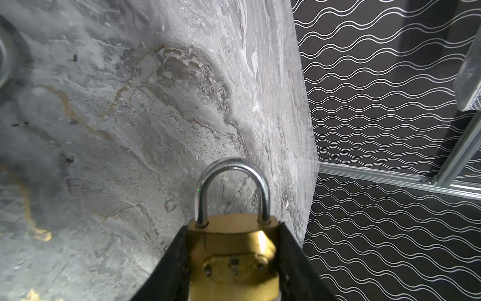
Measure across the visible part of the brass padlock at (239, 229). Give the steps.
True size ≈ 4.5 cm
Edge pixels: (187, 229), (278, 229)
Size in pixels = 278 − 187 = 91 px
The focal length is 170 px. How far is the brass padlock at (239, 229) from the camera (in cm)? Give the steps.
Distance from the camera = focal length × true size / size in pixels = 170 × 4.5 / 91 = 8.4 cm
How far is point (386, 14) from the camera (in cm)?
36.9
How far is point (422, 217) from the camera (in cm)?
59.1
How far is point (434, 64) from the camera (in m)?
0.40
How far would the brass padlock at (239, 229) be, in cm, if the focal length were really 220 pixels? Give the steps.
Distance from the camera = focal length × true size / size in pixels = 220 × 4.5 / 91 = 10.9 cm
